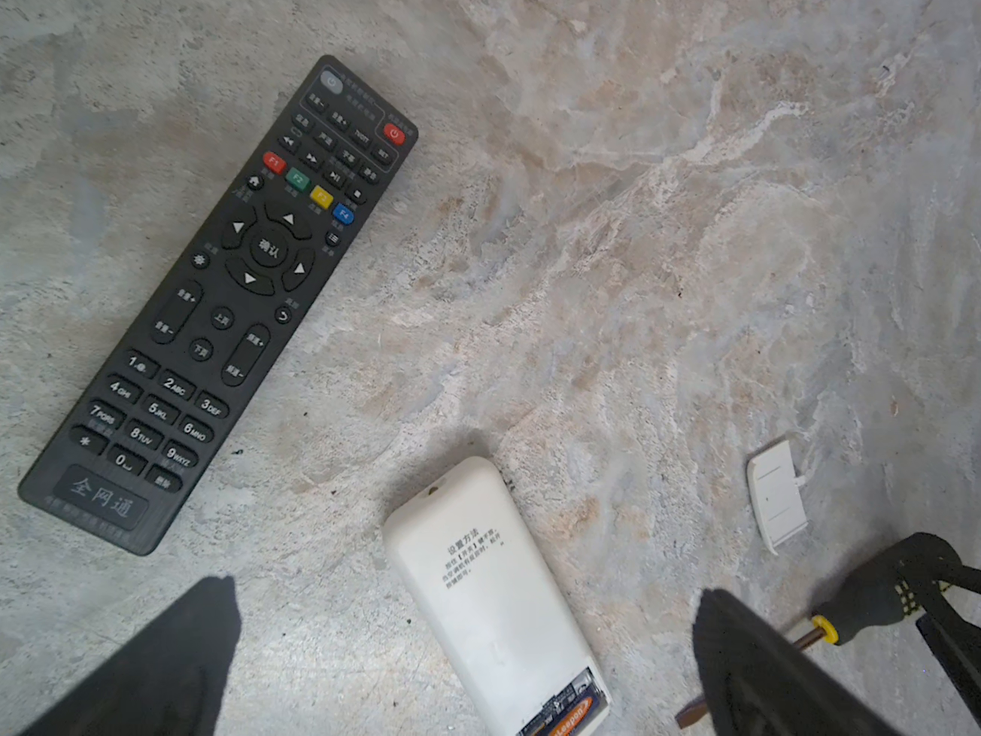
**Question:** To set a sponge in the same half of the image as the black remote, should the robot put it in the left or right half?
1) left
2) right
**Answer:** 1)

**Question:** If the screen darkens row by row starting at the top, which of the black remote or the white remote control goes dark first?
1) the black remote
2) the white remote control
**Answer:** 1)

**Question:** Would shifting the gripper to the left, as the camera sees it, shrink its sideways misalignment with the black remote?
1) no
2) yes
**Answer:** 2)

